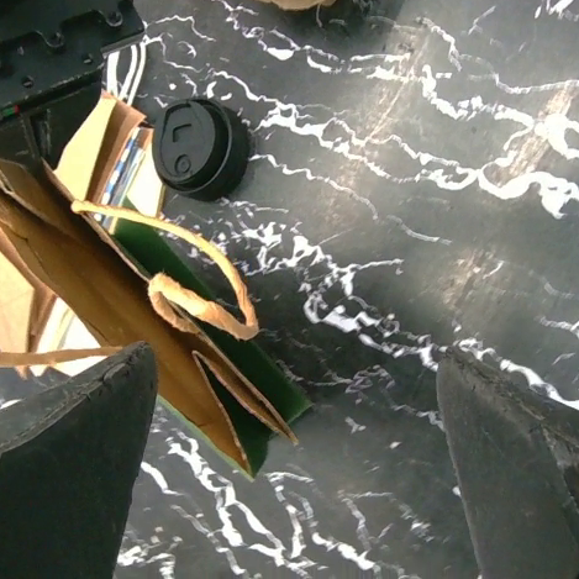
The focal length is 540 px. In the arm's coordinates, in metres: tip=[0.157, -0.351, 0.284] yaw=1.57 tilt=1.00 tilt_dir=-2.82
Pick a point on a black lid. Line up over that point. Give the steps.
Black lid: pixel (199, 133)
Where the gripper would land: (467, 326)
Error right in the picture ≈ -0.212 m
Error up in the picture ≈ 0.163 m
Picture right, in the arm's axes = (cos(yaw), sin(yaw)) = (cos(1.57), sin(1.57)) = (0.001, 1.000)
Picture up, in the arm's axes = (-sin(yaw), cos(yaw)) = (-1.000, 0.001)
Move = error right * picture right + error up * picture up = -0.212 * (0.001, 1.000) + 0.163 * (-1.000, 0.001) = (-0.163, -0.212) m
Target = tip + move = (0.157, -0.351) + (-0.163, -0.212) = (-0.006, -0.563) m
Distance to move = sqrt((-0.163)^2 + (-0.212)^2) = 0.267 m
Lined up already (within 0.02 m)? 0.267 >= 0.02, so no
